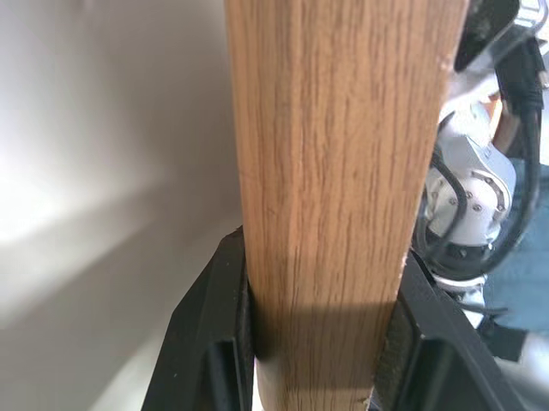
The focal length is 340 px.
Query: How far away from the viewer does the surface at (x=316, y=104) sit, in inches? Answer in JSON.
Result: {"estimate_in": 1.9}
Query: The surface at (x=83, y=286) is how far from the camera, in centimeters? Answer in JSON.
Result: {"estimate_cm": 7.9}
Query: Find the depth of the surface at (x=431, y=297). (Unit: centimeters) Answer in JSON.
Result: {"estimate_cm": 6.2}
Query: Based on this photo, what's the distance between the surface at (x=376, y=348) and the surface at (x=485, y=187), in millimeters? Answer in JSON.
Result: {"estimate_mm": 206}
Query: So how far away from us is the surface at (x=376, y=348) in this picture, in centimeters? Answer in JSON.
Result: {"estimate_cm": 6.8}
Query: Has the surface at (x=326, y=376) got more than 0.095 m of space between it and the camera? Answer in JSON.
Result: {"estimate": false}
